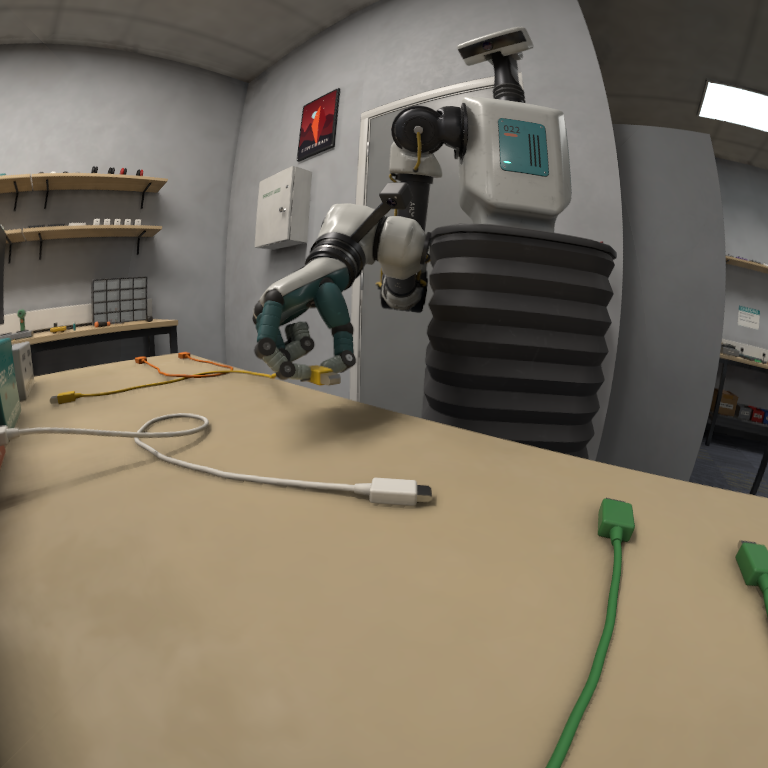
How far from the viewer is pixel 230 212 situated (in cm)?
233.4

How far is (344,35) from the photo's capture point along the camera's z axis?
1366 mm

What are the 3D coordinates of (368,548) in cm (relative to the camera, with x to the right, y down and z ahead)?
(-0.8, 8.1, 15.2)

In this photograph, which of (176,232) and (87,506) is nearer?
(87,506)

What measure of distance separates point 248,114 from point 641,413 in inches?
134.08

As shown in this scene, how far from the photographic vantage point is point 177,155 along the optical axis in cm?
183.0

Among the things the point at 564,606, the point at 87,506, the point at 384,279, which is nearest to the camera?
the point at 564,606

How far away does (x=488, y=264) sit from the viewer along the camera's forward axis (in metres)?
0.429

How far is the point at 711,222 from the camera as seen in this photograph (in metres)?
0.715

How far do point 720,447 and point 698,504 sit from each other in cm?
353.4

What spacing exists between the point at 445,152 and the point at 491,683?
5.402 feet

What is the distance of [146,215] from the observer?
1805mm

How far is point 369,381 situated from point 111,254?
6.654ft

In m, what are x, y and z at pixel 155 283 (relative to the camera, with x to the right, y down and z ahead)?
(-1.688, -0.743, 2.009)

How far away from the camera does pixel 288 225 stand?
5.546 feet

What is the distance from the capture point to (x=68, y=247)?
1396mm

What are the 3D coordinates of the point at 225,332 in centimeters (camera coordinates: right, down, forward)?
(-133.1, -43.3, 258.8)

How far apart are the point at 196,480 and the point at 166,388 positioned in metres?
0.290

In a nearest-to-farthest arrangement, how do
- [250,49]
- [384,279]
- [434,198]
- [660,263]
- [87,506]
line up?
[87,506]
[384,279]
[660,263]
[434,198]
[250,49]

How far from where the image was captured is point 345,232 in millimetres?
349

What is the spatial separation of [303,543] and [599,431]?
125.1cm

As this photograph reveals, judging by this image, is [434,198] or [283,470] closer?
[283,470]

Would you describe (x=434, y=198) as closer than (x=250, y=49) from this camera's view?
Yes
